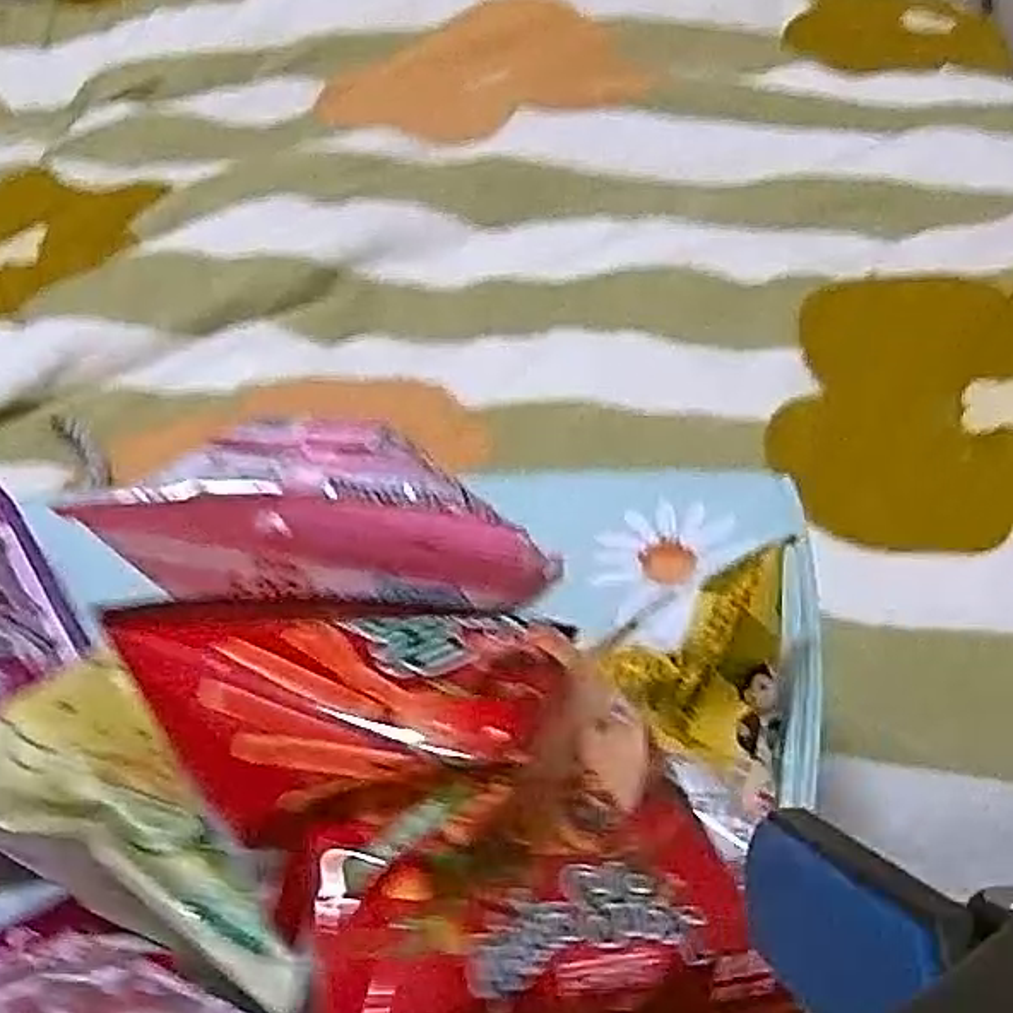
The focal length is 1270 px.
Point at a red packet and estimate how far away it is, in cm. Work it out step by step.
Position in the image: (286, 712)
Edge pixels: (158, 723), (543, 723)
Span in the image = 543 - 158 = 385 px
True span ≈ 7.4 cm
Distance from the camera = focal length × true span / span in the image = 1270 × 7.4 / 385 = 24.4 cm
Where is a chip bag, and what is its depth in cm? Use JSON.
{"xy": [276, 512], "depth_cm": 32.4}
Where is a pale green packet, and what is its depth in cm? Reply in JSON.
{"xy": [67, 782], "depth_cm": 28.1}
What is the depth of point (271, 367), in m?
0.793
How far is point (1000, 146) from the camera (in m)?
0.834
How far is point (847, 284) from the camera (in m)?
0.755
